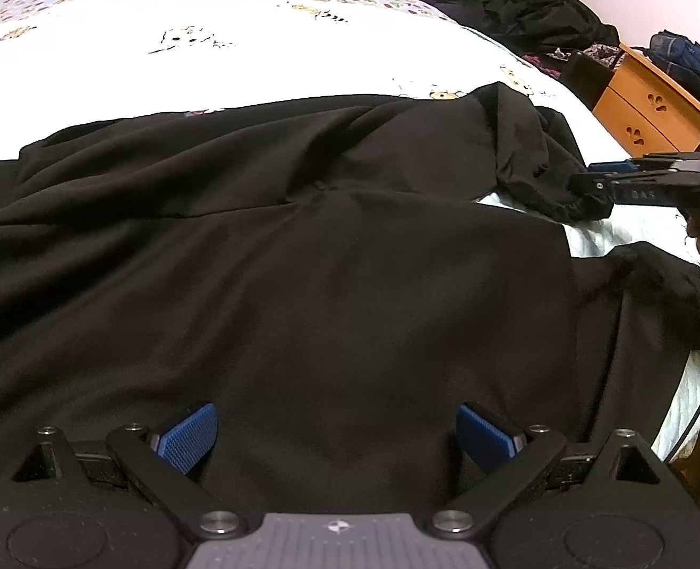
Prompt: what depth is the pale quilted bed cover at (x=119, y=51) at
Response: 15.2 in

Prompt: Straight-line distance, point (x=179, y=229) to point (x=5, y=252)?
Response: 3.6 in

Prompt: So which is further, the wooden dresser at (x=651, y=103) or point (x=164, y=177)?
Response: the wooden dresser at (x=651, y=103)

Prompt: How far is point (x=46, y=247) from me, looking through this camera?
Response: 5.6 in

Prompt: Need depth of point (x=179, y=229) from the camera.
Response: 7.4 in

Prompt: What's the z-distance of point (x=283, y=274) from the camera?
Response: 7.4 in

